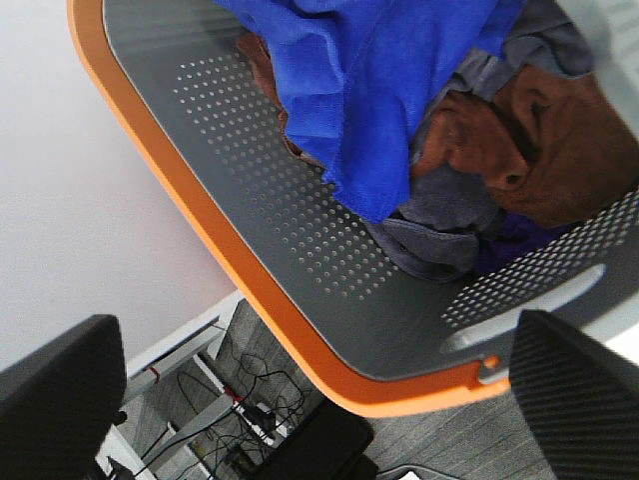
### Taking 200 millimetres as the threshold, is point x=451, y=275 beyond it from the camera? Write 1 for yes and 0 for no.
1

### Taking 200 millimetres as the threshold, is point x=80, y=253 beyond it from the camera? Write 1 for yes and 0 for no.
1

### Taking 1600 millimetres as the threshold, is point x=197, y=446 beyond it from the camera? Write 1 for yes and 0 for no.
1

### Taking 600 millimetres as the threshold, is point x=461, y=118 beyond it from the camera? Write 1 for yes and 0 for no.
0

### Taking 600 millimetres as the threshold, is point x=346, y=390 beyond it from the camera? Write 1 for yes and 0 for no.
0

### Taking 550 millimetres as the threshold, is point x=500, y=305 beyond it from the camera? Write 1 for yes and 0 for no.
0

